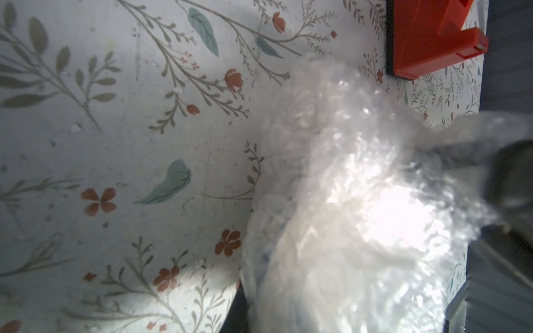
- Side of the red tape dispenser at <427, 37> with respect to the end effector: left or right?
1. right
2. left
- 1
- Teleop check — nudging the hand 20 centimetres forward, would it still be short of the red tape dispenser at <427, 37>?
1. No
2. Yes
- 1
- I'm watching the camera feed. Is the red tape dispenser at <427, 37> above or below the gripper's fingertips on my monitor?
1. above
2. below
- 1
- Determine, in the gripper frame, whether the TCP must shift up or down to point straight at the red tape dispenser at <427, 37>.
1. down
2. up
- 2
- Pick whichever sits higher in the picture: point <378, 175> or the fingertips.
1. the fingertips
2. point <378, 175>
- 2
